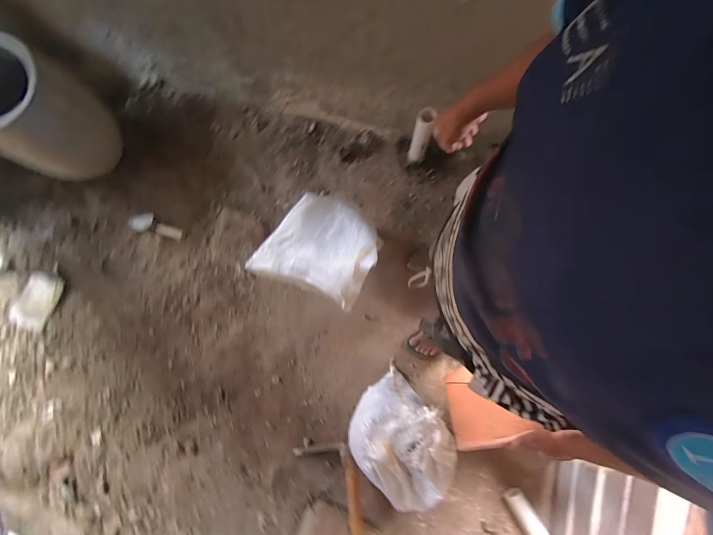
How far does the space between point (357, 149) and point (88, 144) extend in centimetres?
107.1

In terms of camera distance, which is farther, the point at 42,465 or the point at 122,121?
the point at 122,121

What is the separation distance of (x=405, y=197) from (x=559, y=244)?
1.228 metres

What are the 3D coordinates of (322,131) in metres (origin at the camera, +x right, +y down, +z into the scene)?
(-0.141, -0.573, 1.418)

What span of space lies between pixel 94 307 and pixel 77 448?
20.19 inches

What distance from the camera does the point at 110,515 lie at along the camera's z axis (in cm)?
116.4

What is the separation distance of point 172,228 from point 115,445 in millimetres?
853

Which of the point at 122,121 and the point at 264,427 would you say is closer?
the point at 264,427

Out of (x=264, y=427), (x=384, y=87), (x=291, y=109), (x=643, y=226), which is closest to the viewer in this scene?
(x=643, y=226)

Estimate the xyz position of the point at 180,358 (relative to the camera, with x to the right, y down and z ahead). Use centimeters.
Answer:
(-69.8, 36.1, 134.1)

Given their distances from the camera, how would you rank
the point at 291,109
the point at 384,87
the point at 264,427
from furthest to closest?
the point at 291,109 > the point at 264,427 > the point at 384,87

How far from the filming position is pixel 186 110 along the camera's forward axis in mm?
1445

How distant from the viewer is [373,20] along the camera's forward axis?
92.1 cm

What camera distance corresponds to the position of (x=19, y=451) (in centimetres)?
120.2

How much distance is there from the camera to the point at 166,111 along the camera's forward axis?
4.779 ft

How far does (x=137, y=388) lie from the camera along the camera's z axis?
1288mm

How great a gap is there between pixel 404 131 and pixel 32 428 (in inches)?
69.91

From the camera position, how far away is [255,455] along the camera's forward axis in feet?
4.093

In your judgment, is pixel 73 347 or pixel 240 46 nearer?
pixel 240 46

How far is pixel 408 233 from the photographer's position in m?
1.412

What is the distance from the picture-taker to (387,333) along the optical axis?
1.334 meters

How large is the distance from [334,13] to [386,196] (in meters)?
0.657

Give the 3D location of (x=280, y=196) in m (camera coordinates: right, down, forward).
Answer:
(-0.317, -0.297, 1.404)
